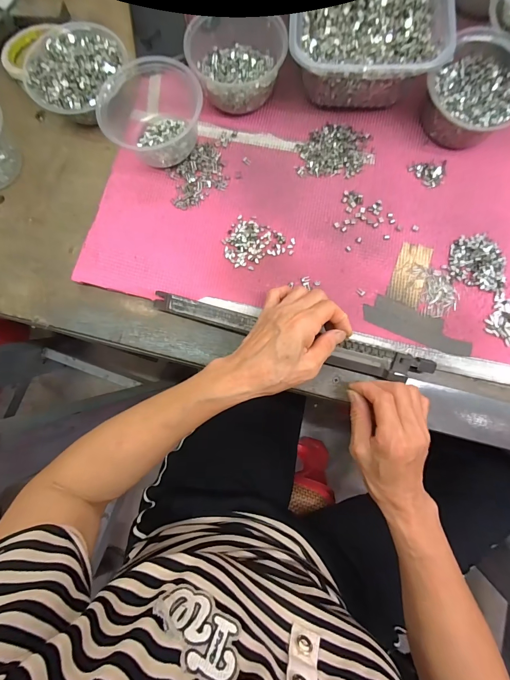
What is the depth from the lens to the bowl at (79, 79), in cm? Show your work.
Edge pixels: (94, 23), (51, 112)
Real span parallel to the image plane ≈ 12.3 cm
Span in pixels = √((94 - 51)² + (112 - 23)²) = 99 px
Focal length ≈ 330 px
Distance = focal length × real span / span in pixels = 330 × 12.3 / 99 = 41.0 cm
